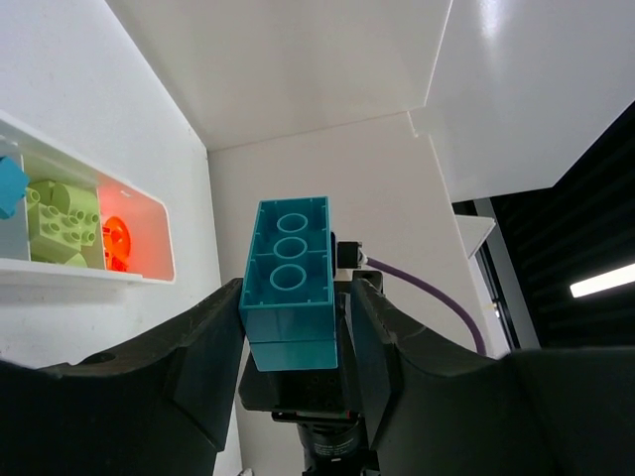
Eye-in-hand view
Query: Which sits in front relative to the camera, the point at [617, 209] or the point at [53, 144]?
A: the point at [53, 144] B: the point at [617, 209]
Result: A
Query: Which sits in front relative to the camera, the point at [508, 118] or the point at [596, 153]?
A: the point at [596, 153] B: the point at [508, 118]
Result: B
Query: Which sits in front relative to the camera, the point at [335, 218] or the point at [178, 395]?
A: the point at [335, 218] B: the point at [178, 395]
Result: B
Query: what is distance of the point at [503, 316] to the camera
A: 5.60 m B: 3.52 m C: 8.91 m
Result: B
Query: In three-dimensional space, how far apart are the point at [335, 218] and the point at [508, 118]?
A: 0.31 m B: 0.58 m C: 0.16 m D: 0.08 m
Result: B
